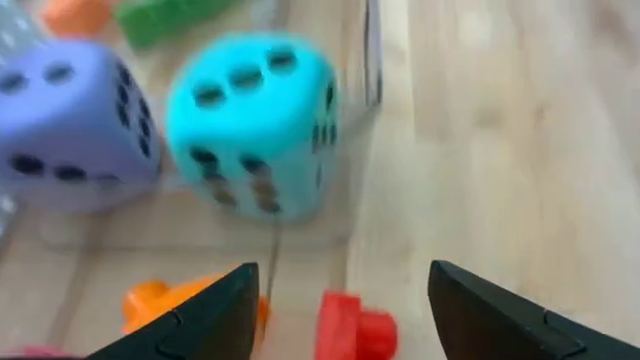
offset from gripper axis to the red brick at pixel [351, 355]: right by 1 cm, down by 7 cm
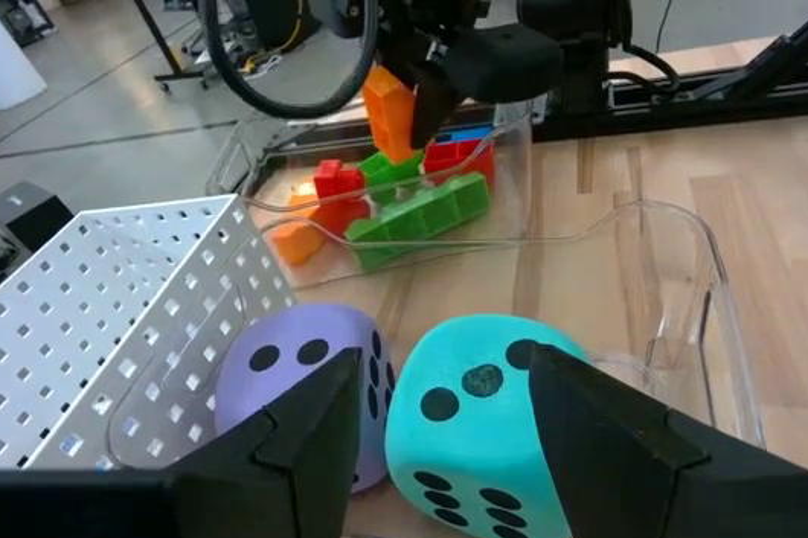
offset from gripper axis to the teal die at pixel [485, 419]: right by 2 cm, down by 7 cm
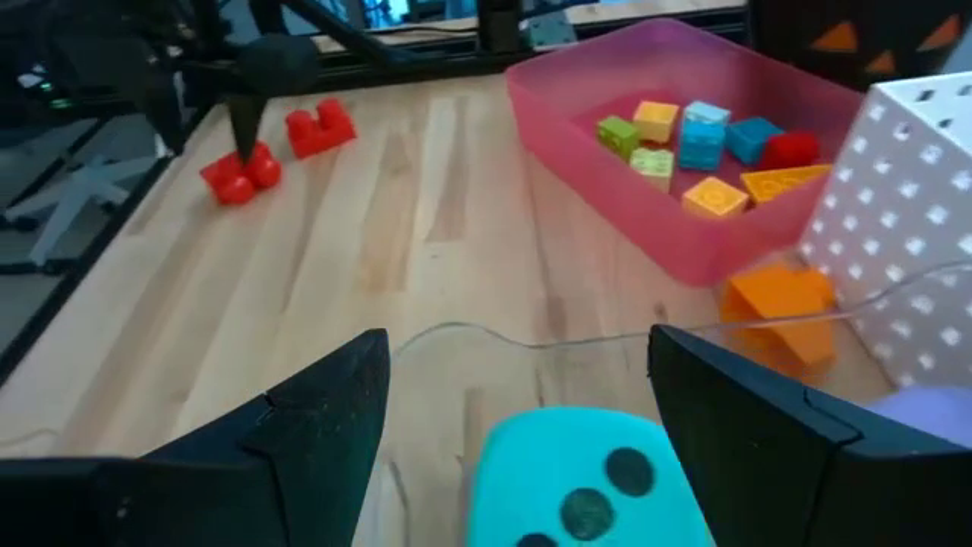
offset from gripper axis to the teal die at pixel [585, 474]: right by 3 cm, down by 7 cm
